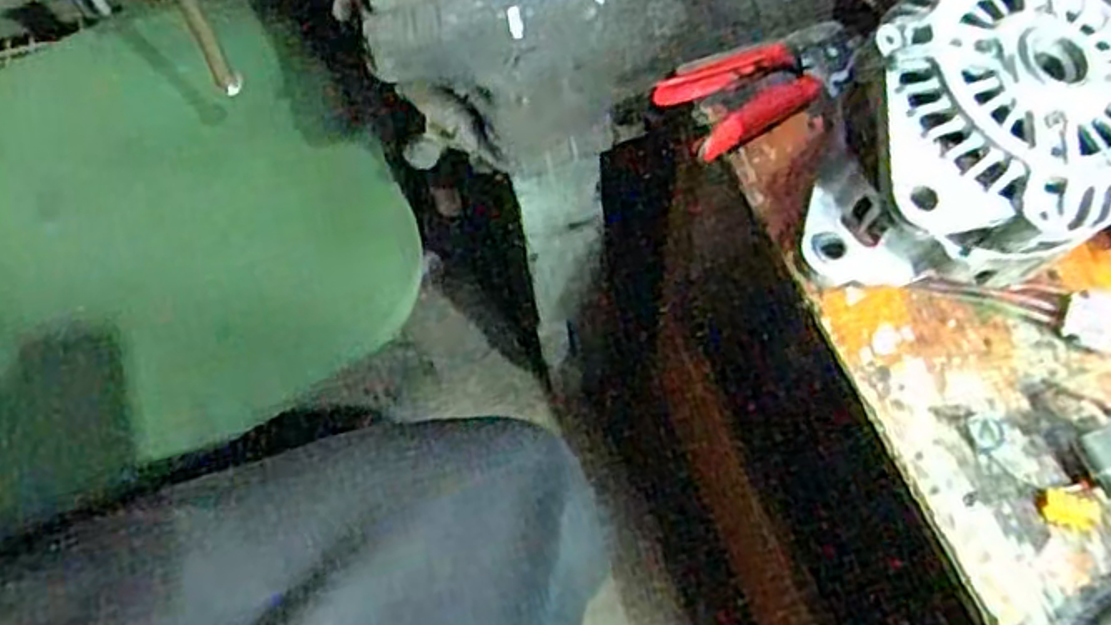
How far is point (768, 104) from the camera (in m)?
0.590
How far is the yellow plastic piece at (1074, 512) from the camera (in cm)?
46.2
